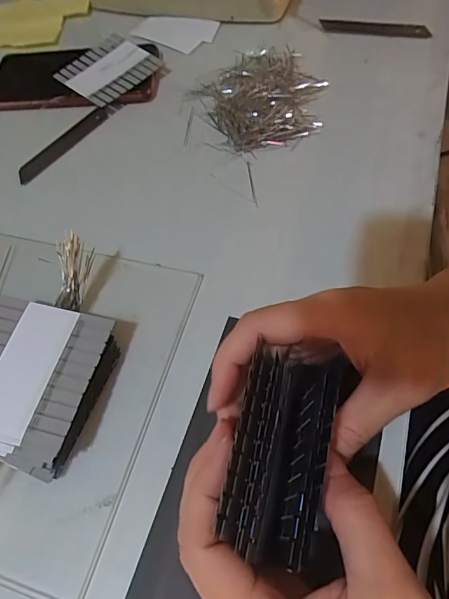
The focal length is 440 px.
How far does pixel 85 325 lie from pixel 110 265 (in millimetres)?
64

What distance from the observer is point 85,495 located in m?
0.245

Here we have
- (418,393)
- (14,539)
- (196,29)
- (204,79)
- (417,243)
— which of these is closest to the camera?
(418,393)

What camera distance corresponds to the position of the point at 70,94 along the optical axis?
1.336ft

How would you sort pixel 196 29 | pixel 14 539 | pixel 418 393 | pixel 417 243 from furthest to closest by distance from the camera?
1. pixel 196 29
2. pixel 417 243
3. pixel 14 539
4. pixel 418 393

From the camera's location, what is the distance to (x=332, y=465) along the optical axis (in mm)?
190

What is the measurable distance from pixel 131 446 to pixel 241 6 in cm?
44.3

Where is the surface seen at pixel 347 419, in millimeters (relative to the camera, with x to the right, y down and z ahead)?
(57, 56, 206)

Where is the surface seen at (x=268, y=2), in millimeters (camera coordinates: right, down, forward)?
(44, -293, 436)

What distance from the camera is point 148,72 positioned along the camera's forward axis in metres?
0.410

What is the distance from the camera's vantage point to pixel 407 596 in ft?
0.494

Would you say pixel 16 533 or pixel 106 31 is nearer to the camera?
pixel 16 533

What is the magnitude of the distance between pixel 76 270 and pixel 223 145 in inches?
6.64

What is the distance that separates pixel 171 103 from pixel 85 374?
0.880 feet

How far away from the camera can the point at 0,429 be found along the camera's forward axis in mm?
239

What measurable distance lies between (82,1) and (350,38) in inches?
11.41

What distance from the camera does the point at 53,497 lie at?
24.7 centimetres

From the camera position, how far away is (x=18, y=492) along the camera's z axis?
25.1cm

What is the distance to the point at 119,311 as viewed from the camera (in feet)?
0.995

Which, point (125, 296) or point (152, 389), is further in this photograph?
point (125, 296)

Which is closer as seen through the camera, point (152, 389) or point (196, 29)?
point (152, 389)

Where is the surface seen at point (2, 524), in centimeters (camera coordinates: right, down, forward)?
(-12.2, 12.4, 24.3)

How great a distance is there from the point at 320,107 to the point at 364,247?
0.144 metres
